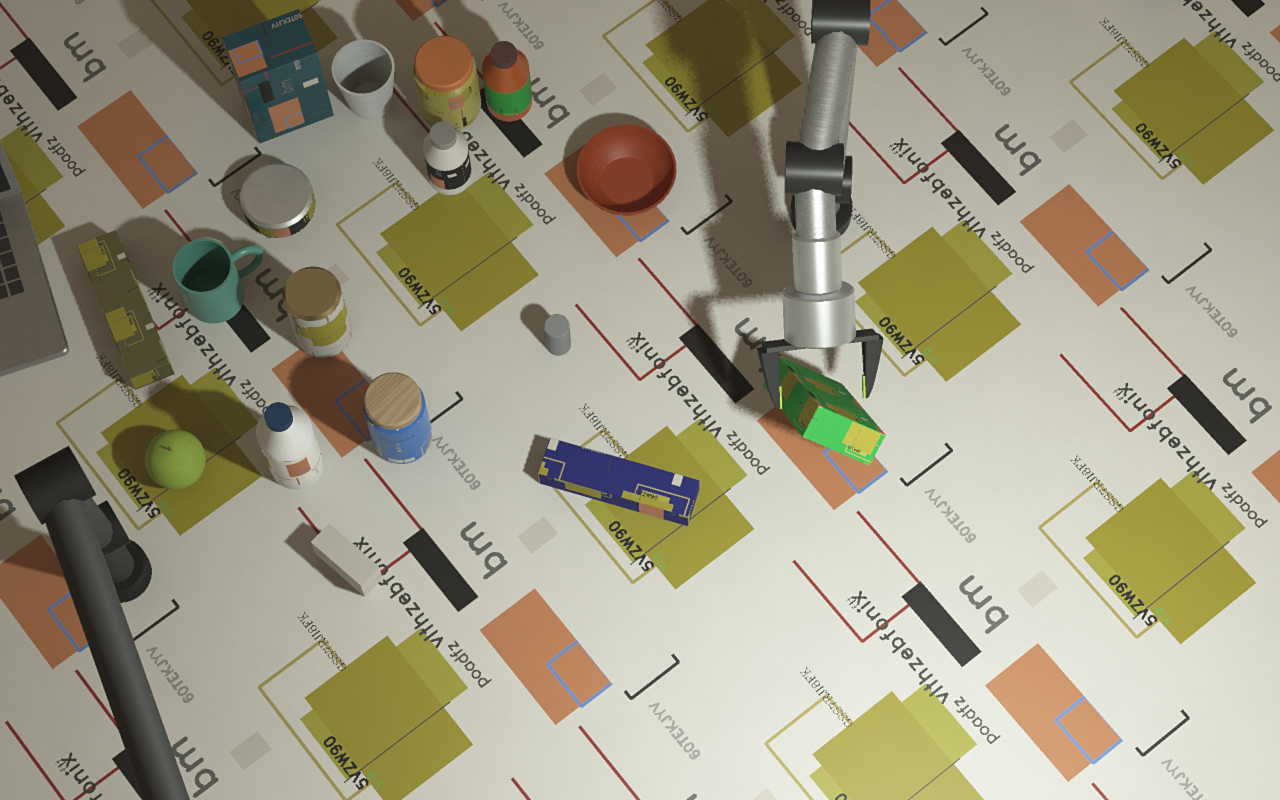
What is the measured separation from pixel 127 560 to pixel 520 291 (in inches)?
21.73

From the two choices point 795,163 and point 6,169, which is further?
point 6,169

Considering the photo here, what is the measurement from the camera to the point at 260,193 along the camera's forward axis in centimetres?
321.4

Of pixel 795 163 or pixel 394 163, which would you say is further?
pixel 394 163

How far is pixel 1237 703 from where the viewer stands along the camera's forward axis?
302.3 cm

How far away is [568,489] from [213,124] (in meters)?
0.63

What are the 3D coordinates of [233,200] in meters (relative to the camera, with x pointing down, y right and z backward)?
(-0.236, -0.480, -3.249)

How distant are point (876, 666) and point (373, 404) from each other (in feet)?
2.05

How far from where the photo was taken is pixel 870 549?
3.09m

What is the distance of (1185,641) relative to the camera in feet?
10.00

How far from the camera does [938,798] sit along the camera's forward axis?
2990mm

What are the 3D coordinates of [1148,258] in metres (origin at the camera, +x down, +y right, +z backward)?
(-0.165, 0.594, -3.209)

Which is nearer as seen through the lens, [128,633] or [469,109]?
[128,633]

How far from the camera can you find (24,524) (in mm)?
3112

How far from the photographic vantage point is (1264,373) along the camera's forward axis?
3.16m

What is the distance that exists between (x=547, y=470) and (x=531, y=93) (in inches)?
18.85

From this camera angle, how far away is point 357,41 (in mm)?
3226
